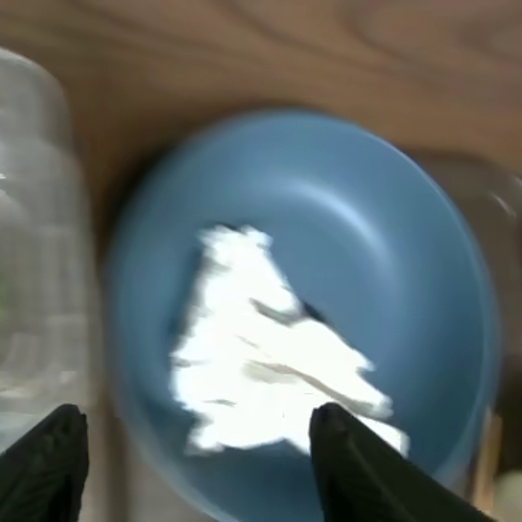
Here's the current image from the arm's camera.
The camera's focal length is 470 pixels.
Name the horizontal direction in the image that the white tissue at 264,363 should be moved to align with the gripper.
Left.
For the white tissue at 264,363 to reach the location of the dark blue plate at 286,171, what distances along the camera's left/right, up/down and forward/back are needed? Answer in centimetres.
Right by 1.7 centimetres, up by 9.9 centimetres, forward by 3.3 centimetres.
